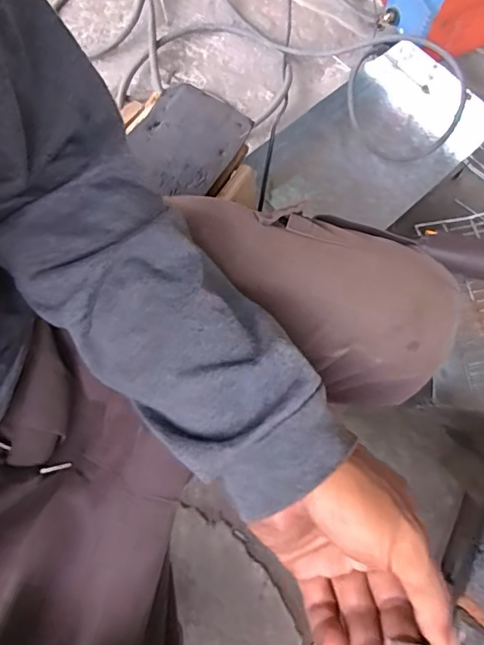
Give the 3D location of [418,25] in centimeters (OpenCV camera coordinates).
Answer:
(29.4, -49.4, 71.1)

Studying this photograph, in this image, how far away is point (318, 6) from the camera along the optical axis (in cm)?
89.9

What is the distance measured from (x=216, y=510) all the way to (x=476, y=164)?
2.343ft

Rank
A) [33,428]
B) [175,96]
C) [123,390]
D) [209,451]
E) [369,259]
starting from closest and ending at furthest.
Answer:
[209,451] < [123,390] < [369,259] < [33,428] < [175,96]

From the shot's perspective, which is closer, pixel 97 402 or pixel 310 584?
pixel 310 584

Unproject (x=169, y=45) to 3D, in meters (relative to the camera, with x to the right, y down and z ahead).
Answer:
(-0.146, -0.564, 0.930)

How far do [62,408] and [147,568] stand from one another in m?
0.13

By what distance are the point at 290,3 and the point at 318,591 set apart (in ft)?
3.30

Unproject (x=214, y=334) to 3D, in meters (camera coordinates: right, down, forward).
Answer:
(-0.013, 0.002, 0.286)

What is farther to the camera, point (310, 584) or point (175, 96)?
point (175, 96)

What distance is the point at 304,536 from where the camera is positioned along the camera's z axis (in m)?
0.31

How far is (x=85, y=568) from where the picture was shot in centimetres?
37.2

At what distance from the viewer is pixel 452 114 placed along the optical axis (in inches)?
29.38

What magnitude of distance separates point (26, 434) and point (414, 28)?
31.40 inches

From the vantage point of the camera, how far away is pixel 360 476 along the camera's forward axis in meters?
0.27

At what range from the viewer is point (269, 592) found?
30.40 inches

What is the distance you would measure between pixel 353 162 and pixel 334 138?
52 mm

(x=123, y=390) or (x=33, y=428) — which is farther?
(x=33, y=428)

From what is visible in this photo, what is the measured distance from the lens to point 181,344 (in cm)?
28.1

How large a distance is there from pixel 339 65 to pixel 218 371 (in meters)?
0.85

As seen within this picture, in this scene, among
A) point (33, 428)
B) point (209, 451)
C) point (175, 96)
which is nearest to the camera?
point (209, 451)

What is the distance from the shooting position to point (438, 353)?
36.1 centimetres

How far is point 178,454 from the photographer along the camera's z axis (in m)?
0.29
